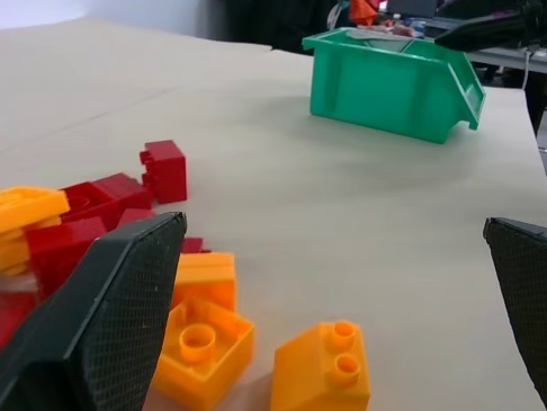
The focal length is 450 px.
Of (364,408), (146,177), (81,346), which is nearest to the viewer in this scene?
(81,346)

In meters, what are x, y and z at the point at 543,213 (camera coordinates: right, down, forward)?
(0.217, 0.006, 0.339)

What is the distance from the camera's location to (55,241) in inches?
7.90

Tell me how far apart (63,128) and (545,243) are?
0.411 meters

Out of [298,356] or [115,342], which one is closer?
[115,342]

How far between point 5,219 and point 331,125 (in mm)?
339

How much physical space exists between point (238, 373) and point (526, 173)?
35.4 centimetres

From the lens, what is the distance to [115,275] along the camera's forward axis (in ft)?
0.224

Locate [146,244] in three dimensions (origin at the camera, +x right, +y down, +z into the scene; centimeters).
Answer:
(-2.2, 0.7, 8.0)

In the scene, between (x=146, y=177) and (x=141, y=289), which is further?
(x=146, y=177)

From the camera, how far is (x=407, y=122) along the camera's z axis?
1.459 feet

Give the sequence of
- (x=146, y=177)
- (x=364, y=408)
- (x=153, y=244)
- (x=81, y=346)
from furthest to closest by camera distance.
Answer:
(x=146, y=177), (x=364, y=408), (x=153, y=244), (x=81, y=346)

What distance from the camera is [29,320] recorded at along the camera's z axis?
6.3 cm

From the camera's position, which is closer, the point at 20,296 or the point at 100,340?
the point at 100,340

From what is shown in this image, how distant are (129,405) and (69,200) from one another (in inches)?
7.94

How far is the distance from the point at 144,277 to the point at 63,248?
0.451 ft

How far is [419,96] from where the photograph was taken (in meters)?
0.421

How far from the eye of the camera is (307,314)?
0.721ft

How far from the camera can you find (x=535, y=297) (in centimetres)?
7.8

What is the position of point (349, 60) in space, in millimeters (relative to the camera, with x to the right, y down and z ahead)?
(77, -147, 443)

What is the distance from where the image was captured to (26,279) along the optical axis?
0.225 m

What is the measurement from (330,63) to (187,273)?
0.332 meters

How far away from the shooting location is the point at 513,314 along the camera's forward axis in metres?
0.088
